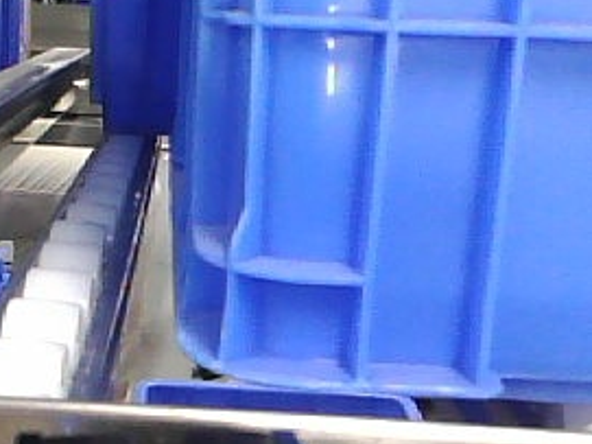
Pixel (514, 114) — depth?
249 millimeters
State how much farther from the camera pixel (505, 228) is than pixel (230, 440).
157 millimeters
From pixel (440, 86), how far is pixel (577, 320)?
68 millimeters
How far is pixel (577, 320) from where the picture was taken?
273 millimeters
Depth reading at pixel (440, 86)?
251 millimeters
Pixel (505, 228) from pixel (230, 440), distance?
168 millimeters
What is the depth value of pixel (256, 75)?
244 millimeters
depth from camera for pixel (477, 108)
253 millimeters
